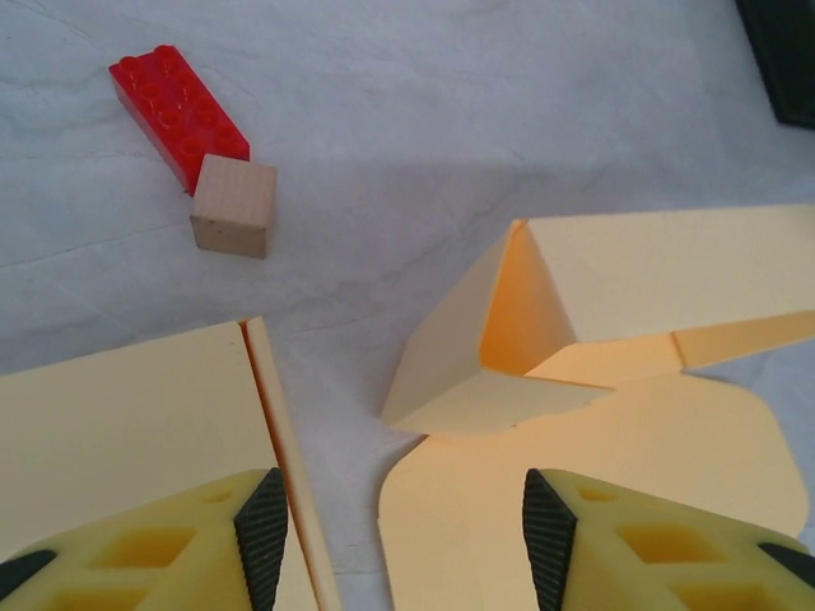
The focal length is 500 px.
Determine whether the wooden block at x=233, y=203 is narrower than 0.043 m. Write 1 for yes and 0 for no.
1
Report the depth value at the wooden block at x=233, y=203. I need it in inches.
7.8 in
